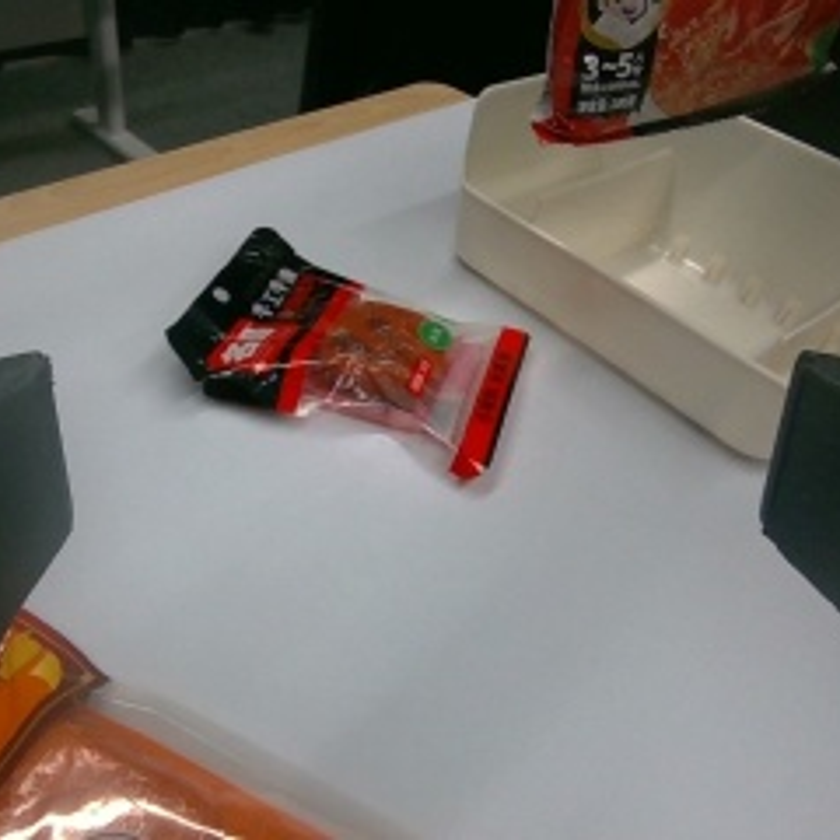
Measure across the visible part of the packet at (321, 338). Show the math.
Actual size: about 15.2 cm
Endpoints: (196, 298), (509, 399)
Apparent size = sqrt((509 - 196)^2 + (399 - 298)^2) = 329 px
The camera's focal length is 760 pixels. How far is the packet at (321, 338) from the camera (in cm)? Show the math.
Distance from the camera = focal length * actual size / apparent size = 760 * 15.2 / 329 = 35.1 cm
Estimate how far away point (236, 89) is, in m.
2.147
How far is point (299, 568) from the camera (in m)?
0.279
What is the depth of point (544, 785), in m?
0.233
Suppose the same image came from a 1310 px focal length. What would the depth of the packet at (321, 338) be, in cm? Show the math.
Distance from the camera = focal length * actual size / apparent size = 1310 * 15.2 / 329 = 60.5 cm
